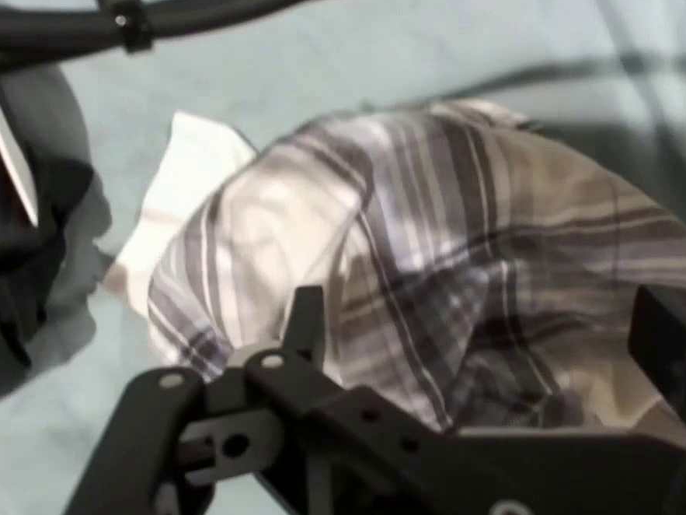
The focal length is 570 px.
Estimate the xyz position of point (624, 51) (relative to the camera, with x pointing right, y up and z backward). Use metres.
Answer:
(0.145, 0.106, -0.287)

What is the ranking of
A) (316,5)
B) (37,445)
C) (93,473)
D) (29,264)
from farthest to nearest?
(37,445) → (316,5) → (29,264) → (93,473)

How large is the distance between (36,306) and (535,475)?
0.859 ft

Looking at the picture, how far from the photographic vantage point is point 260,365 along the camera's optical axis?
11.6 cm

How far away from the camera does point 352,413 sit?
92 millimetres

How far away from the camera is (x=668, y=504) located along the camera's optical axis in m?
0.071

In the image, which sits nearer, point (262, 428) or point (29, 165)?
point (262, 428)

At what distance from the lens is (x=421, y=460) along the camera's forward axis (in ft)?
0.266

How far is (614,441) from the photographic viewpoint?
0.304 ft

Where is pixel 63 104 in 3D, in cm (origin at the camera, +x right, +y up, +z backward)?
(-15.0, 8.3, -31.6)

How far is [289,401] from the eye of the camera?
10.3 cm

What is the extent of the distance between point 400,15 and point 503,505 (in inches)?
10.80

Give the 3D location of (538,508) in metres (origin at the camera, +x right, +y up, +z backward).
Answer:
(0.024, -0.031, -0.070)

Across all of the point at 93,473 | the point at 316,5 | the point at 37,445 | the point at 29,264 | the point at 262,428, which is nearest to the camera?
the point at 93,473

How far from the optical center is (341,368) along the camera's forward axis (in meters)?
0.184

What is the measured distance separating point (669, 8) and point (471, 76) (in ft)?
0.348

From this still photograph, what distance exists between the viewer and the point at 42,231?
26.9 cm

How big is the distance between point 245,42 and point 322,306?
0.682 feet

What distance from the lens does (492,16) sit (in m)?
0.291

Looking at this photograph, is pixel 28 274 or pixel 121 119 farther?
pixel 121 119

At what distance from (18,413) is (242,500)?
0.136 m

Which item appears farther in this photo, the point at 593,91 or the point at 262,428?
the point at 593,91
